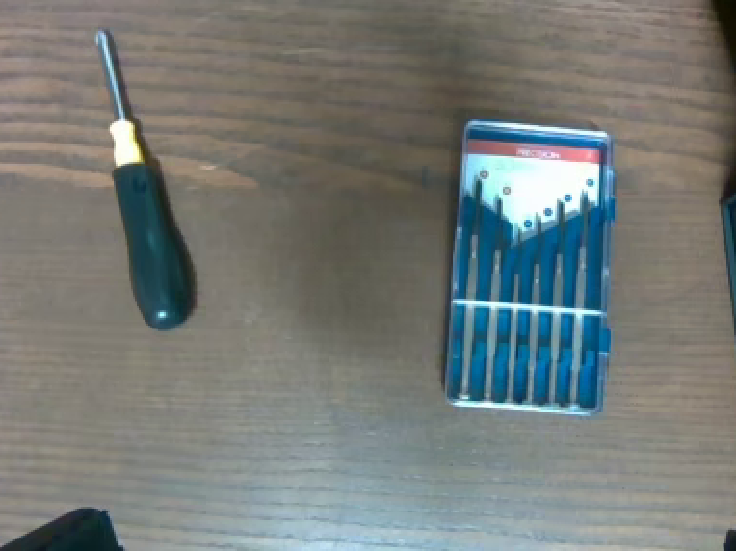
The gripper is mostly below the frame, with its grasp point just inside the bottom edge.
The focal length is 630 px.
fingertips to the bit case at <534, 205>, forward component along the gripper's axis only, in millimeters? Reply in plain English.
The along-axis distance from the fingertips to the bit case at <534, 205> works out to 220 millimeters.
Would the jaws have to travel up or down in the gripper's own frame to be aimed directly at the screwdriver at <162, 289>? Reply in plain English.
In gripper coordinates, pointing straight at the screwdriver at <162, 289> requires the gripper to move down.
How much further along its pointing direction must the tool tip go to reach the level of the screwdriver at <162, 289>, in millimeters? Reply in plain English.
Projected onto the approach axis, the distance from the fingertips to the screwdriver at <162, 289> comes to 179 millimeters.
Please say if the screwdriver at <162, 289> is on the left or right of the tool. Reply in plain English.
The screwdriver at <162, 289> is positioned to the gripper's left.
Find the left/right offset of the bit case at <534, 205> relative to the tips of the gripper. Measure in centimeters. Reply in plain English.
Measured left/right from the fingertips, the bit case at <534, 205> sits 5.1 centimeters right.
